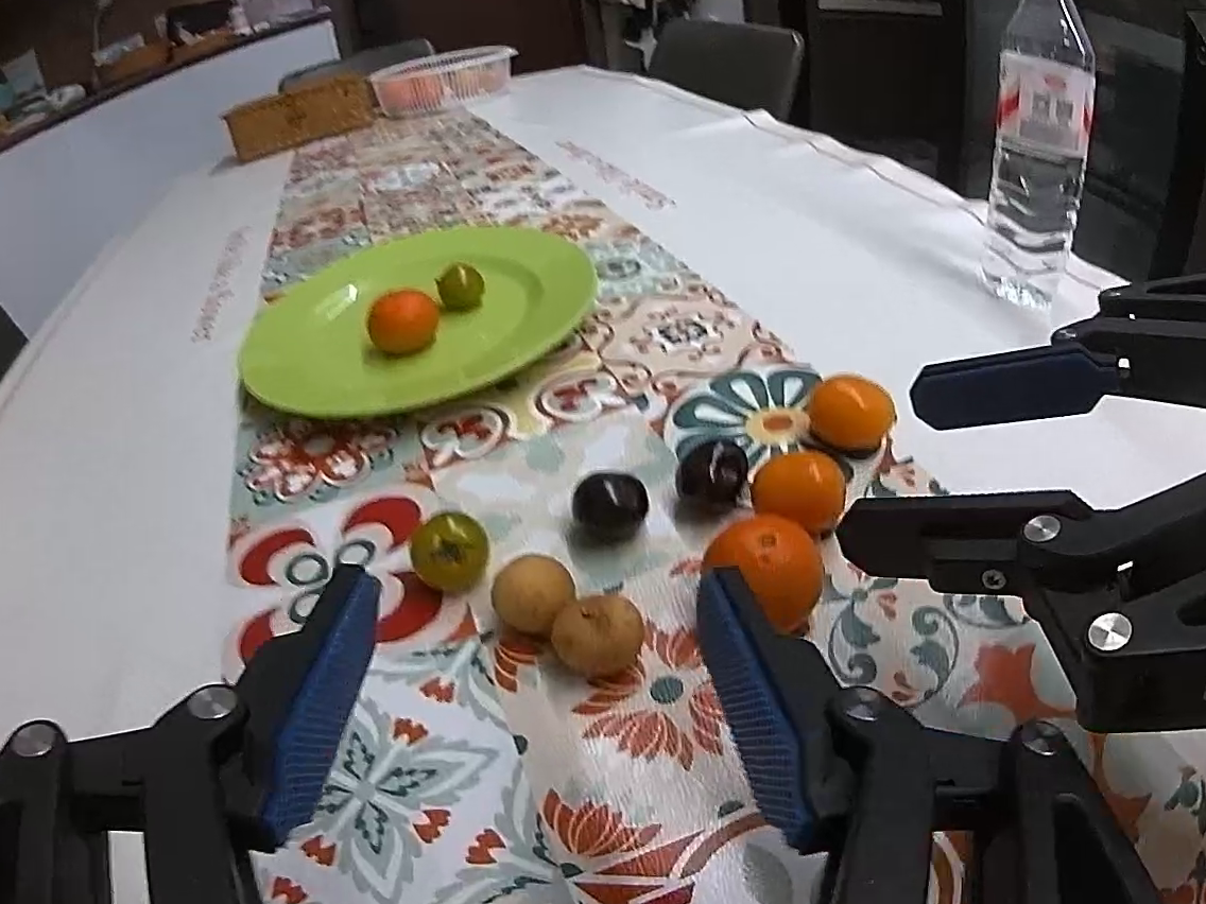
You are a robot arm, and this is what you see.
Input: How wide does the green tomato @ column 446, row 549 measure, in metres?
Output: 0.027
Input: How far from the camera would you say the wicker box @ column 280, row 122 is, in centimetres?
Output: 97.1
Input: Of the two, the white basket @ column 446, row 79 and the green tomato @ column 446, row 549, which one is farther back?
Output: white basket
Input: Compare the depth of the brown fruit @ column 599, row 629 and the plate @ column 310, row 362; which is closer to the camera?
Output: brown fruit
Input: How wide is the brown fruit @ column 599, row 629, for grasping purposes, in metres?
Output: 0.028
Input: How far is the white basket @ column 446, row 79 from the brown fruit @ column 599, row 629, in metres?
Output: 1.021
